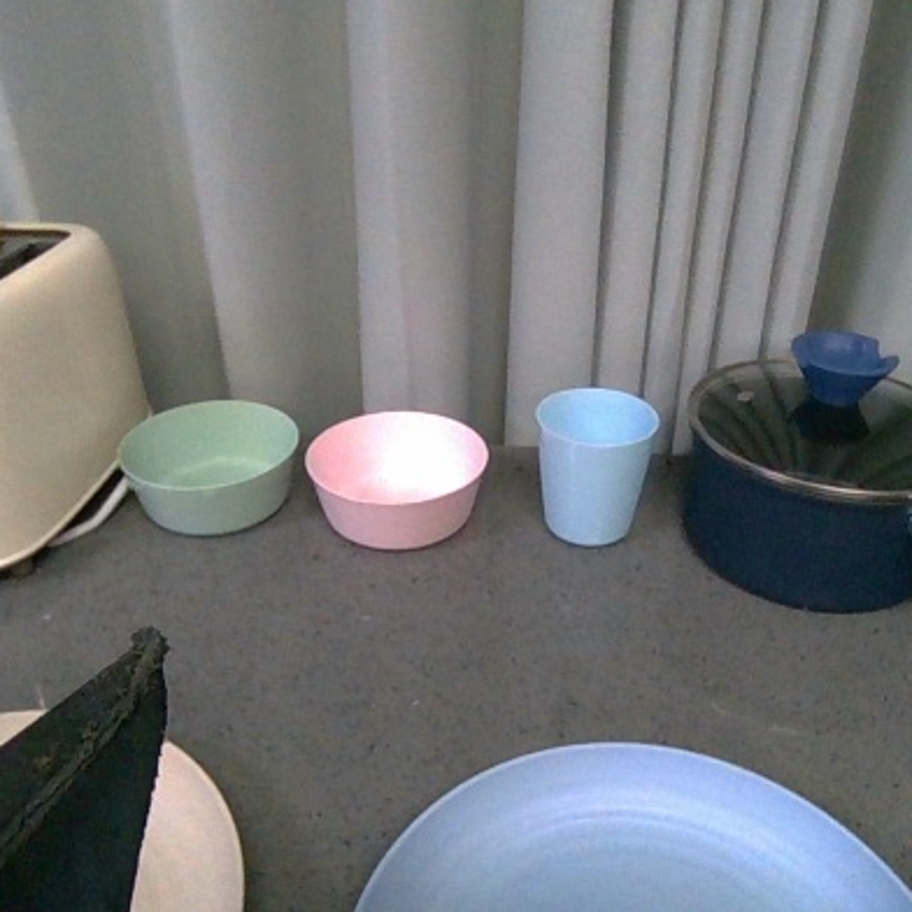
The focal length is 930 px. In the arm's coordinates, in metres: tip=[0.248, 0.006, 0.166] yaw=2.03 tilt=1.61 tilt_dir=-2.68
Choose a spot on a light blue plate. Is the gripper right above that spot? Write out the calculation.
Light blue plate: at (596, 875)
Spot straight below the gripper: below the image
Offset right in the image ≈ 0.039 m
Offset up in the image ≈ 0.180 m
Image right, in the arm's axes = (cos(yaw), sin(yaw)) = (cos(2.03), sin(2.03)) = (-0.443, 0.896)
Image up, in the arm's axes = (-sin(yaw), cos(yaw)) = (-0.896, -0.443)
Move = offset right × image right + offset up × image up = 0.039 × (-0.443, 0.896) + 0.180 × (-0.896, -0.443) = (-0.179, -0.045) m
Target = tip + move = (0.248, 0.006) + (-0.179, -0.045) = (0.069, -0.039) m
Length of the move = √((-0.179)² + (-0.045)²) = 0.185 m
Lined up (within 0.02 m)? 0.185 ≥ 0.02, so no
